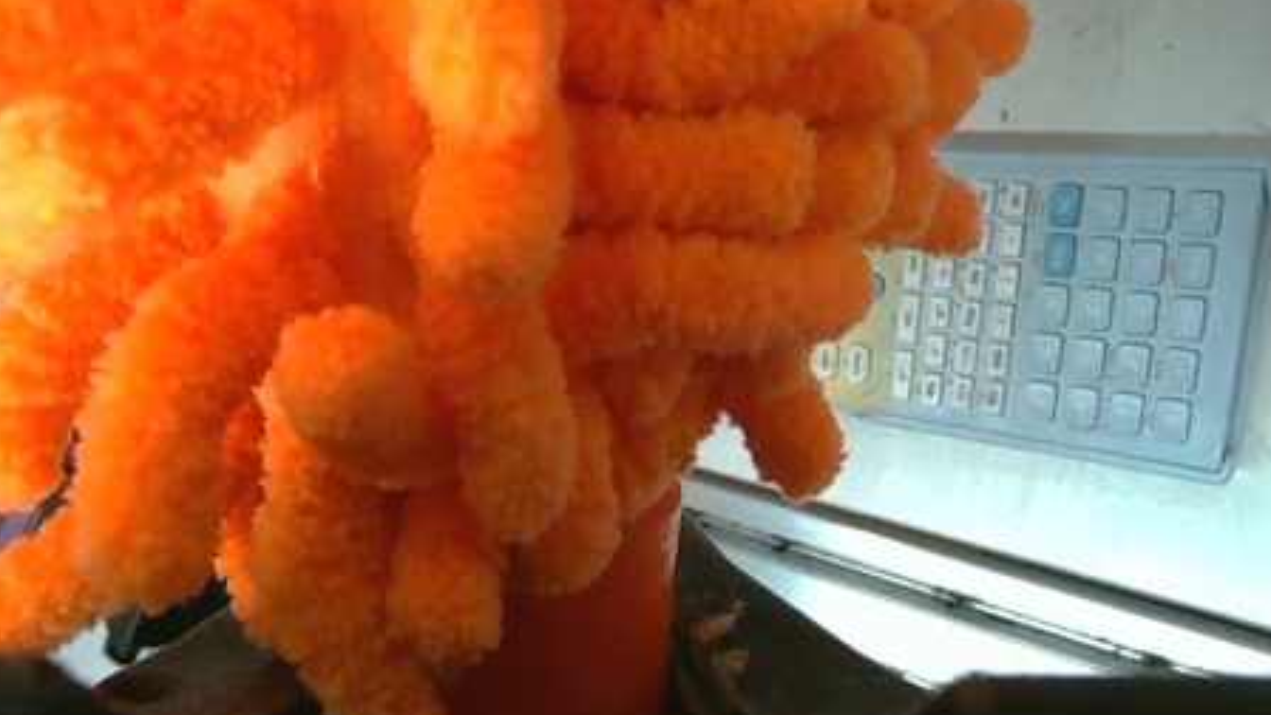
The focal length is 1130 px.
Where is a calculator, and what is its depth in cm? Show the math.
Pixel: (1090, 336)
Endpoints: (1017, 444), (1064, 142)
Apparent size = sqrt((1064 - 1017)^2 + (444 - 142)^2) = 306 px
Real size ≈ 8.2 cm
Depth = focal length * real size / apparent size = 1130 * 8.2 / 306 = 30.3 cm
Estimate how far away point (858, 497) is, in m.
0.352
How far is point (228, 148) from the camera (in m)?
0.066
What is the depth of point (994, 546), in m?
0.326
